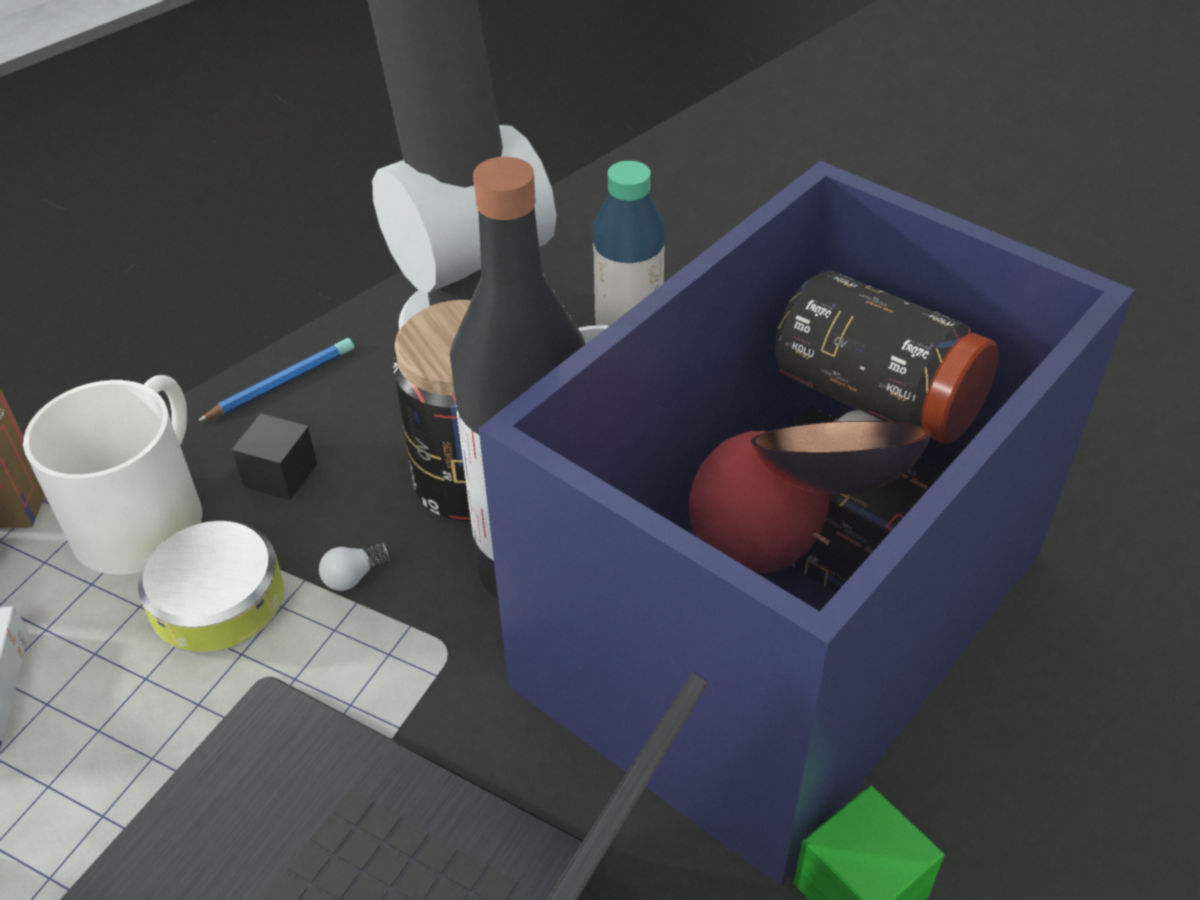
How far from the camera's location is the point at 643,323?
0.67 m

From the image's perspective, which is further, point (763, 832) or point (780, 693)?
point (763, 832)

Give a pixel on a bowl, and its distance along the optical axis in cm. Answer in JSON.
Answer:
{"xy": [841, 464], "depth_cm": 64.4}

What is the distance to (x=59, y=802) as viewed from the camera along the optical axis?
2.370 feet

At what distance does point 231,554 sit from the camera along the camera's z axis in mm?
803

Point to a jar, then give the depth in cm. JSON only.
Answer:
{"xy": [885, 355], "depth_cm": 71.5}

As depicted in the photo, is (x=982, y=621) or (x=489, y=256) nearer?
(x=489, y=256)

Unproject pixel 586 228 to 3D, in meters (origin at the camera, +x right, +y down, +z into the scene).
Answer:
(-0.012, -0.192, 1.101)

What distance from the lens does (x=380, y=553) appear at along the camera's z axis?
32.42 inches

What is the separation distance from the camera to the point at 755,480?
0.71 meters

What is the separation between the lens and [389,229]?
0.90m

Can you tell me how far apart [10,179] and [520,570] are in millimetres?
675

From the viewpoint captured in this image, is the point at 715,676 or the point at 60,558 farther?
the point at 60,558

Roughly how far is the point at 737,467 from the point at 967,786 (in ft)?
0.73

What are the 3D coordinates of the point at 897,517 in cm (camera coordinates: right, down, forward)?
(17.7, 4.0, 75.7)

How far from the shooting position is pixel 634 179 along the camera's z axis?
0.89 m

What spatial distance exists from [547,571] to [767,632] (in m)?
0.14

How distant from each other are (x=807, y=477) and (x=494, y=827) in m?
0.26

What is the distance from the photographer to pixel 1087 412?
2.431ft
